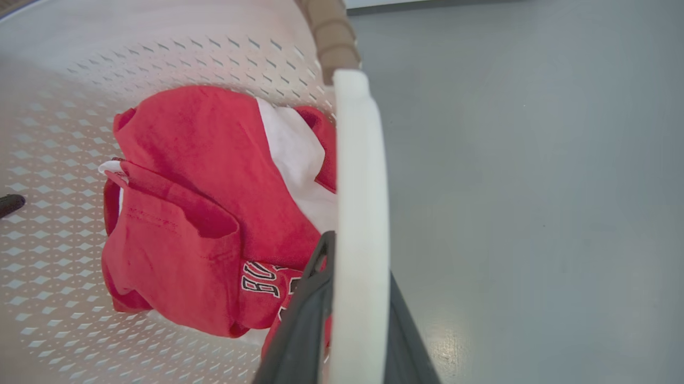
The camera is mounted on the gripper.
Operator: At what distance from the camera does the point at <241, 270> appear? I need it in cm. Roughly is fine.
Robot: 17 centimetres
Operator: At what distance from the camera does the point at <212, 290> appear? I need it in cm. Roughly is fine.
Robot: 16 centimetres
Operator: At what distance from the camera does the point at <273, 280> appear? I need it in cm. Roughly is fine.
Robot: 17 centimetres
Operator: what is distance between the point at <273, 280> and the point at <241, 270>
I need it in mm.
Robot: 25 millimetres
